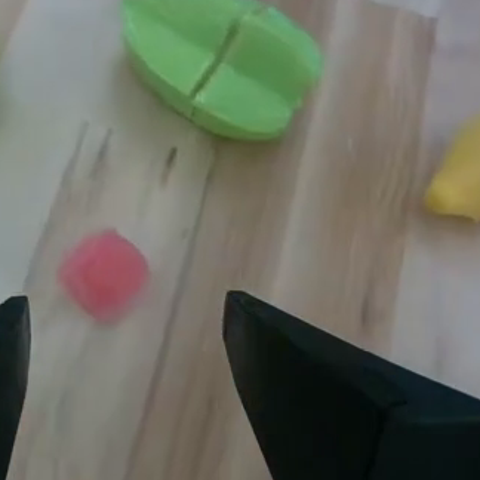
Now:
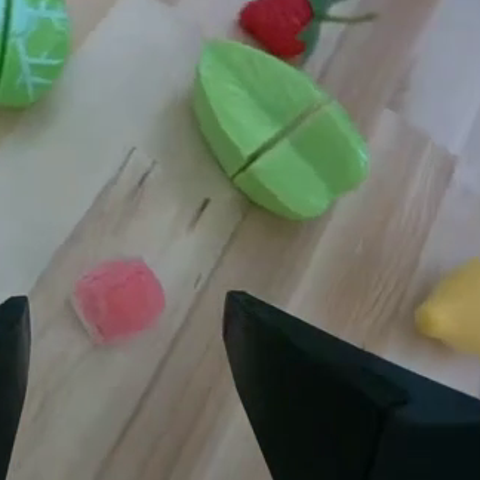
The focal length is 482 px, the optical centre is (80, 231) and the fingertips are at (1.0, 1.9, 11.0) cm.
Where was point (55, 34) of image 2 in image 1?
out of view
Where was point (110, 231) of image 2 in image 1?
[84, 211]
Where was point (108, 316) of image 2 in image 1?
[94, 295]
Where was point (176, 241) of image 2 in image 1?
[152, 200]
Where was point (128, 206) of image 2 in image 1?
[94, 181]
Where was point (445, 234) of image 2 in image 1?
[440, 101]
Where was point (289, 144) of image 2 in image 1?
[229, 68]
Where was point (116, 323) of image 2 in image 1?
[104, 301]
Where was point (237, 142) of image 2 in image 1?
[175, 84]
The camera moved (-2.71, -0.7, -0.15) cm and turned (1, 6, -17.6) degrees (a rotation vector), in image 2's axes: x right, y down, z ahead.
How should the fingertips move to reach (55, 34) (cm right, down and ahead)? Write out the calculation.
In image 1: out of view, so can't triangulate
Depth ≈ 16.3 cm
Right of the camera = (x − centre x) × depth ÷ focal length = (55 − 80) × 16.3 ÷ 482 = -0.8 cm
Down from the camera = (y − centre y) × depth ÷ focal length = (34 − 231) × 16.3 ÷ 482 = -6.7 cm
Offset = (right, down, depth) − fingertips = (-0.8, -6.7, 16.3) − (1.0, 1.9, 11.0) = (-1.8, -8.6, 5.3) cm
If I closed now, would that point be between the fingertips? no
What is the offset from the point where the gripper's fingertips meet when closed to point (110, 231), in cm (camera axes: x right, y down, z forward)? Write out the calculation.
In image 1: (84, 211)
Lens distortion: small
Corrected for the turn = (84, 211) rotated by (-1, -6, 17.6) degrees = (39, 214)
Parallax in x = 39 − 110 = -71 px
Pixels from centre = 39 − 80 = -41 px
Depth = (focal length × move right − pixels from centre × move ahead) ÷ parallax = (482 × (-2.71) − (-41) × (-0.15)) ÷ (-71) = (-1306.22 − 6.15) ÷ (-71) = -1312.37 ÷ (-71) = 18.5 cm
Right of the camera = (x − centre x) × depth ÷ focal length = (110 − 80) × 18.5 ÷ 482 = 1.2 cm
Down from the camera = (y − centre y) × depth ÷ focal length = (231 − 231) × 18.5 ÷ 482 = 0.0 cm
Offset = (right, down, depth) − fingertips = (1.2, 0.0, 18.5) − (1.0, 1.9, 11.0) = (0.2, -1.9, 7.5) cm
If I closed now, would that point be between the fingertips? no
